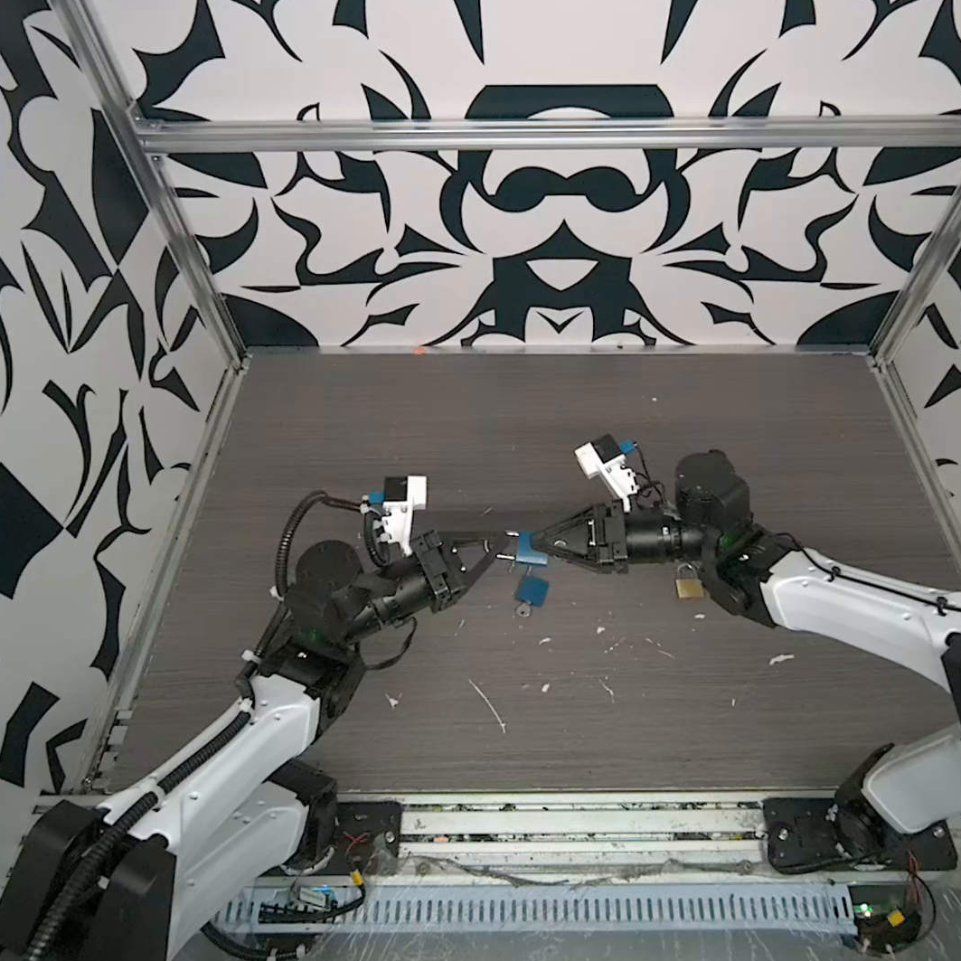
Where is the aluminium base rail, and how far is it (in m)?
(443, 839), 0.766 m
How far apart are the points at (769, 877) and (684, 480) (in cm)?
45.2
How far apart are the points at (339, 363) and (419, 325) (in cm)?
16.0
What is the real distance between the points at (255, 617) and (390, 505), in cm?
17.0
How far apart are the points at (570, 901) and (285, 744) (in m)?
0.376
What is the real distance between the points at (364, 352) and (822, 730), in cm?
93.4
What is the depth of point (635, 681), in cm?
87.7
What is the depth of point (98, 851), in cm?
40.9
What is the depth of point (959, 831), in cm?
76.7
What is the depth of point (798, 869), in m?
0.735
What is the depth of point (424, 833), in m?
0.767
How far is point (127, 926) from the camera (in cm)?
40.1
